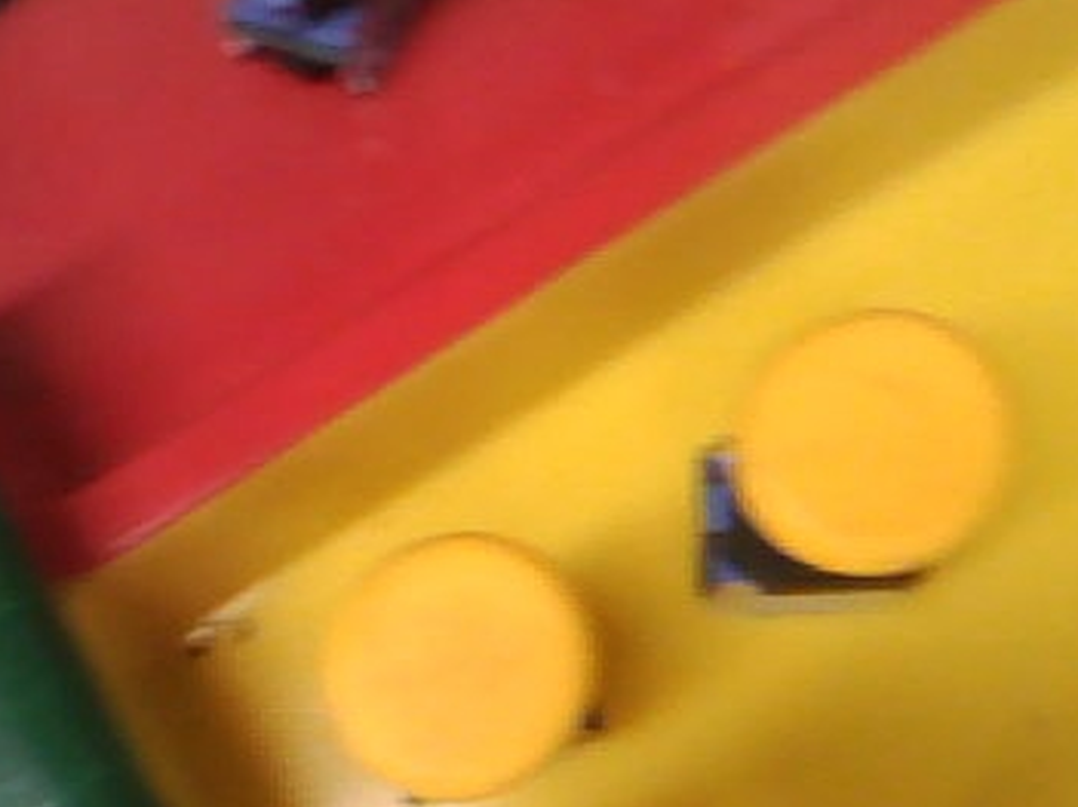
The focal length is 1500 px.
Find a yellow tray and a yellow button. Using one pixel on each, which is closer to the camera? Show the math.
Yellow tray: at (1058, 799), depth ~ 27.3 cm
Yellow button: at (462, 642), depth ~ 20.4 cm
Depths: 20.4 < 27.3
Closer to the camera: yellow button
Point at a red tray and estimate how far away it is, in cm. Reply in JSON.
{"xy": [170, 253], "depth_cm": 29.6}
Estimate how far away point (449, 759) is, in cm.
20.2
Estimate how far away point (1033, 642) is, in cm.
27.6
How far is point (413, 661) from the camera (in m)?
0.204
